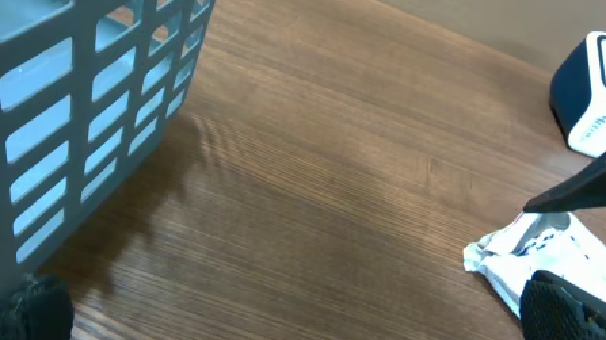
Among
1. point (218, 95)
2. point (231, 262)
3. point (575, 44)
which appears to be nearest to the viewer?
point (231, 262)

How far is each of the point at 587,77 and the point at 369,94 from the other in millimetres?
229

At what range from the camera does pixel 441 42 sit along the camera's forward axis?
1.769 feet

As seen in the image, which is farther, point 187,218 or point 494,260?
point 494,260

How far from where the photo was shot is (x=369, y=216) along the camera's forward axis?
315mm

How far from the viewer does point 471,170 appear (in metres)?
0.386

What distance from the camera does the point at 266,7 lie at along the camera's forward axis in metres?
0.469

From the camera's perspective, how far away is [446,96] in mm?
455

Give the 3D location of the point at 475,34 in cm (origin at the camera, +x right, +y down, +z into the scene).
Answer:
(22.9, -18.0, 57.4)

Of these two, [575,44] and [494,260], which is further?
[575,44]

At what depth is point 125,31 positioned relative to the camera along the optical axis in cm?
14.8

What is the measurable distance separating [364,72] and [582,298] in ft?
1.244

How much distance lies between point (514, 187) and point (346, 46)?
0.216 metres

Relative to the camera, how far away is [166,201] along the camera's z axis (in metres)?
0.271

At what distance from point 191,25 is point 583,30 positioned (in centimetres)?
53.6

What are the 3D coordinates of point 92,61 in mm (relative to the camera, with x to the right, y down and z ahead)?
(-68, -35, 139)

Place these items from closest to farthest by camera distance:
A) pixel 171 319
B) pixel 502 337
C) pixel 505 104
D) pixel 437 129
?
pixel 171 319, pixel 502 337, pixel 437 129, pixel 505 104

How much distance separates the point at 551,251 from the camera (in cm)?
30.6

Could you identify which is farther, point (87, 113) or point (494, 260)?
point (494, 260)

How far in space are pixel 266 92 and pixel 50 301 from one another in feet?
0.983

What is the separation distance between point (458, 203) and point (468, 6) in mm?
323

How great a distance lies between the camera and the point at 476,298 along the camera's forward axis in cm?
29.4

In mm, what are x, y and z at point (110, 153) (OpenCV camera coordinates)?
(-88, -8, 199)
